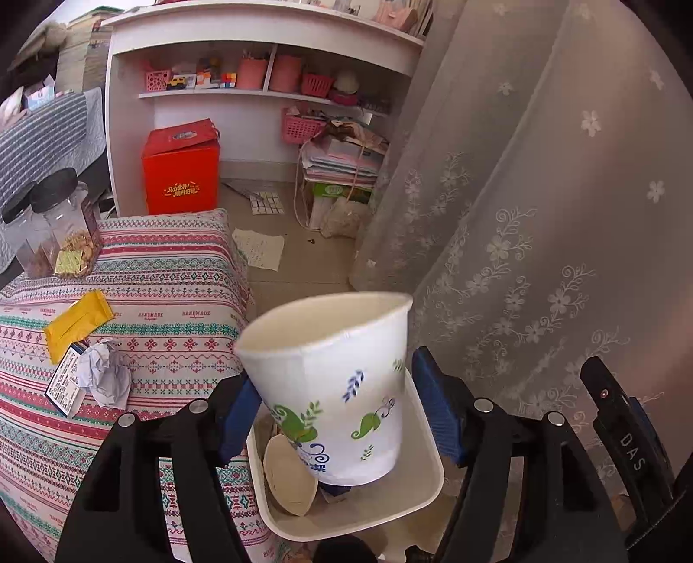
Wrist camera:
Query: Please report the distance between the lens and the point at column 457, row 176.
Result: about 19.0 in
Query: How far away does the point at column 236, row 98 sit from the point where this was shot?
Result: about 32.5 in
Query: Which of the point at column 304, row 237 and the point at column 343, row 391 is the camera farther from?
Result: the point at column 304, row 237
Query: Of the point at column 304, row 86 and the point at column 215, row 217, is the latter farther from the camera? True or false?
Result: false
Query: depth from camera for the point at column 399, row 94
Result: about 30.1 in
